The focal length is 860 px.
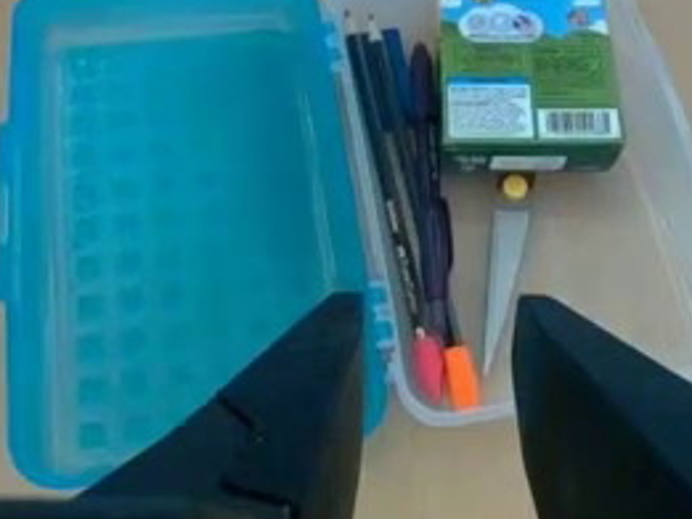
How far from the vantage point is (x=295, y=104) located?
39.1 cm

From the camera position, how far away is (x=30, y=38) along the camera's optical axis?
37.4cm

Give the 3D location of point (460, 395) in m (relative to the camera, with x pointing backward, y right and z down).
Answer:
(-0.336, 0.044, 0.052)

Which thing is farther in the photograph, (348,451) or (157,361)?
(157,361)

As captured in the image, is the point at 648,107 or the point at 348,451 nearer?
the point at 348,451

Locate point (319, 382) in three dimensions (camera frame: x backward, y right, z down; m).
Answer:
(-0.080, -0.002, 0.011)

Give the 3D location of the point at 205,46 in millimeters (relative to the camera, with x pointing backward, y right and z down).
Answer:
(-400, -66, -101)

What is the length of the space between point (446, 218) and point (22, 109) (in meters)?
0.19

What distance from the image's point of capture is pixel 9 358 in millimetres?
315

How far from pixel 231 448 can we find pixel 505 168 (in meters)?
0.30

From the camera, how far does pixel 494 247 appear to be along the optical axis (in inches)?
14.26

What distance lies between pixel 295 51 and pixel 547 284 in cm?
15.9

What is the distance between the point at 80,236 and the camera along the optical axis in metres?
0.36

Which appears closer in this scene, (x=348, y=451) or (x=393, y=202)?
(x=348, y=451)

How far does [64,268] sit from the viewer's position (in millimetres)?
354

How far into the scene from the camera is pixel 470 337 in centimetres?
35.1

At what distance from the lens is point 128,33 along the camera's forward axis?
1.295 feet

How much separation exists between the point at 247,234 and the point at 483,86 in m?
0.12

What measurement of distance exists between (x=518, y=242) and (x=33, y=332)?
0.20 meters

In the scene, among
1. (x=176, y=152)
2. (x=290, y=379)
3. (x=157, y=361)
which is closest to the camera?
(x=290, y=379)

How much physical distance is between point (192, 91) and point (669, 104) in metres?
0.22

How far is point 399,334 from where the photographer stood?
0.34m

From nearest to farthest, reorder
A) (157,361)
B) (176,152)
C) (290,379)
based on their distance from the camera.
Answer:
(290,379) → (157,361) → (176,152)
